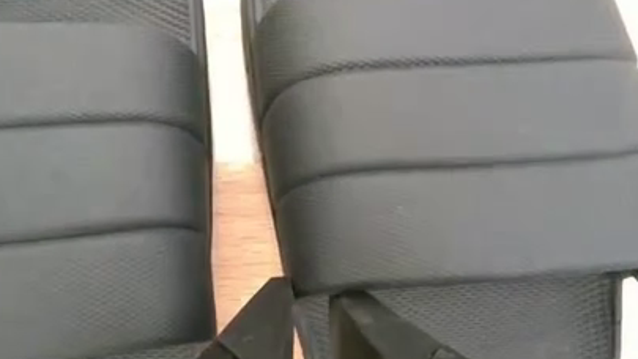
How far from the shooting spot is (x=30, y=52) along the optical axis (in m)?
0.097

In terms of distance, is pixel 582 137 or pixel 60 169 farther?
pixel 582 137

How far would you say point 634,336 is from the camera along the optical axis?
0.175 m

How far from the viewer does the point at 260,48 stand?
0.127 meters

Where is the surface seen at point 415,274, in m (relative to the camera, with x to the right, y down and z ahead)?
(0.020, 0.020, 0.108)

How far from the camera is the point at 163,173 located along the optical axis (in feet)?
0.332

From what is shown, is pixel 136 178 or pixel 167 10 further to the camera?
pixel 167 10

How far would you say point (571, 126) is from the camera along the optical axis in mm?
119

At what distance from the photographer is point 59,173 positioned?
0.094m

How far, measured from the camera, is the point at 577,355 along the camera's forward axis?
13.4cm

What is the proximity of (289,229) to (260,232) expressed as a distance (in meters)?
0.033

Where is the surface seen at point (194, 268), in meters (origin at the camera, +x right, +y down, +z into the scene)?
(-0.026, 0.019, 0.104)

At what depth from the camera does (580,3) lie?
0.427ft

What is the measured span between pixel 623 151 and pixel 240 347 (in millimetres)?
97

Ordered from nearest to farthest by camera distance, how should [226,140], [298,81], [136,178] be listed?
[136,178] → [298,81] → [226,140]

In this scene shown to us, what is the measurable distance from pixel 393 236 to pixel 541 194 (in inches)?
1.33

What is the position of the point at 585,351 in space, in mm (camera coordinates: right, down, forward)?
(68, 45, 135)

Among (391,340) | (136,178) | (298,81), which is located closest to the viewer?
(391,340)

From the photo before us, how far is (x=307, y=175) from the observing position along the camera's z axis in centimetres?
11.4

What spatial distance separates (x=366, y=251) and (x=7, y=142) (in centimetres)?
7.5

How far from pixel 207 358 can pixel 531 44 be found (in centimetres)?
10.2

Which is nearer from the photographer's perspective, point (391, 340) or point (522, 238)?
point (391, 340)
